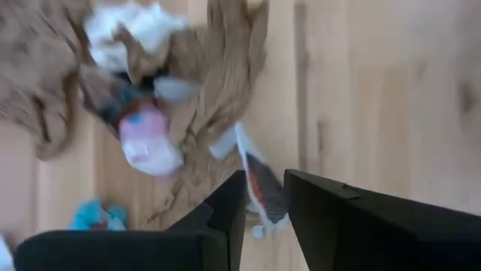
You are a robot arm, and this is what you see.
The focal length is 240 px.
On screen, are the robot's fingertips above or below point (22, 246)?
The robot's fingertips appear above point (22, 246) in the image.

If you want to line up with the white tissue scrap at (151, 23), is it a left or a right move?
The answer is left.

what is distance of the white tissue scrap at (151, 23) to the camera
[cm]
18.4 centimeters from the camera.

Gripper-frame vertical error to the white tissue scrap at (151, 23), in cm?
Should be 7.2 centimeters up.

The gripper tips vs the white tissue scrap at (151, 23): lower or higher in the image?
In the image, the gripper tips appear lower than the white tissue scrap at (151, 23).

